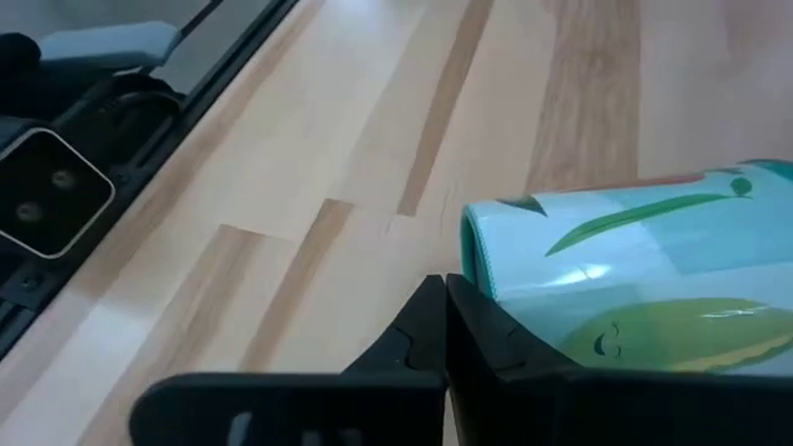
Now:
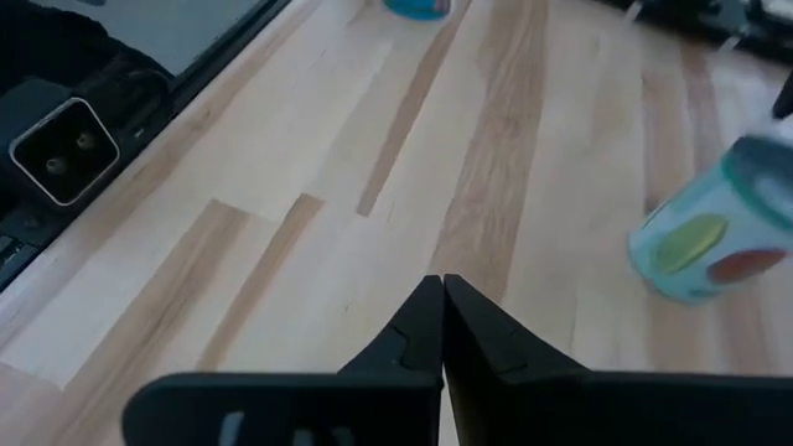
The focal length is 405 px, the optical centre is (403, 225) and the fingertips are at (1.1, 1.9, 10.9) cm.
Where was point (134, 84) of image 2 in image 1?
[127, 109]
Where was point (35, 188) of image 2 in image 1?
[11, 243]
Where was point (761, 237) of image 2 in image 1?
out of view
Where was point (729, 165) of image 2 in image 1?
out of view
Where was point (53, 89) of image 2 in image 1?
[8, 122]
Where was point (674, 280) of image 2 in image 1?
out of view
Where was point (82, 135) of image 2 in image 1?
[59, 173]
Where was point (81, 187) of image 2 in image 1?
[71, 235]
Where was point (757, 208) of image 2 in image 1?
out of view
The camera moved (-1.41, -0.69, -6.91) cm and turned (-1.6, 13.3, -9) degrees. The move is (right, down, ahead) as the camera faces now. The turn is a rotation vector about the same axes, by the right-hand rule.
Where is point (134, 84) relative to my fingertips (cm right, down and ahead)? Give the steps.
Same point in image 1: (127, 109)
Lens distortion: small
Corrected for the turn = (127, 109) rotated by (1.6, -13.3, 9) degrees = (-14, 10)
Shift in x = -14 - 134 = -148 px
Pixels from centre = -14 - 403 = -417 px
Depth = (focal length * move right - pixels from centre * move ahead) / shift = (405 * (-1.41) - (-417) * (-6.91)) / (-148) = (-571.05 - 2881.47) / (-148) = -3452.52 / (-148) = 23.3 cm
Right of the camera ~ -15.7 cm
Down from the camera ~ -8.2 cm
Offset = (right, down, depth) - fingertips = (-15.7, -8.2, 23.3) - (1.1, 1.9, 10.9) = (-16.8, -10.1, 12.4) cm
Would closing now pinch that exact spot? no
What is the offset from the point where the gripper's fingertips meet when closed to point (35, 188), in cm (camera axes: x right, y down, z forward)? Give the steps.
Same point in image 1: (11, 243)
Lens distortion: small
Corrected for the turn = (11, 243) rotated by (1.6, -13.3, 9) degrees = (-226, 145)
Shift in x = -226 - 35 = -261 px
Pixels from centre = -226 - 403 = -629 px
Depth = (focal length * move right - pixels from centre * move ahead) / shift = (405 * (-1.41) - (-629) * (-6.91)) / (-261) = (-571.05 - 4346.39) / (-261) = -4917.44 / (-261) = 18.8 cm
Right of the camera ~ -17.3 cm
Down from the camera ~ -1.7 cm
Offset = (right, down, depth) - fingertips = (-17.3, -1.7, 18.8) - (1.1, 1.9, 10.9) = (-18.4, -3.6, 7.9) cm
Would closing now pinch that exact spot? no
